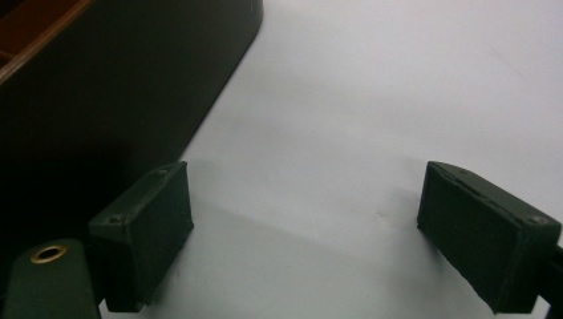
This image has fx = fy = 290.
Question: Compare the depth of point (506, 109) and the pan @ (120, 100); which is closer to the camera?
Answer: The pan @ (120, 100).

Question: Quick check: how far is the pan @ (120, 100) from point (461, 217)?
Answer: Around 12.0 cm.

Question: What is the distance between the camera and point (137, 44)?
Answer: Around 10.7 cm.

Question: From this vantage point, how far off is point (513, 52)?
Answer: Around 17.5 cm.

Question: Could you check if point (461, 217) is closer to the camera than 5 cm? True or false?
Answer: False.

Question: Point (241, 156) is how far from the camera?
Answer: Around 15.2 cm.

